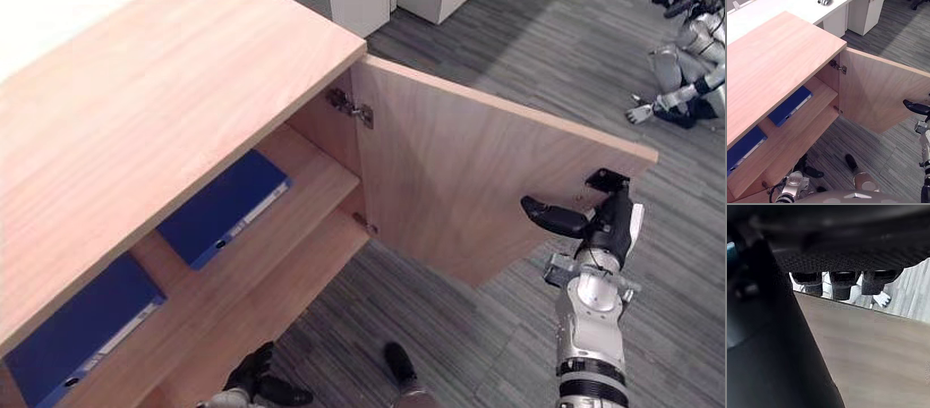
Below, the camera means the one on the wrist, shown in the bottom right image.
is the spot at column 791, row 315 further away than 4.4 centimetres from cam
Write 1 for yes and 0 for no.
1
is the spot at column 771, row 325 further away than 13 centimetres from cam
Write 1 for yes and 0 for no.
0
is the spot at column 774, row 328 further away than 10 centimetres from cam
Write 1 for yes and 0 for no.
0
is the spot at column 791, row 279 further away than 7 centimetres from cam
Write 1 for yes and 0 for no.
1
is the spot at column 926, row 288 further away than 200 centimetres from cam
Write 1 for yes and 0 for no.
0
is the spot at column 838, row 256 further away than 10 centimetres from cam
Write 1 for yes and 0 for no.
0
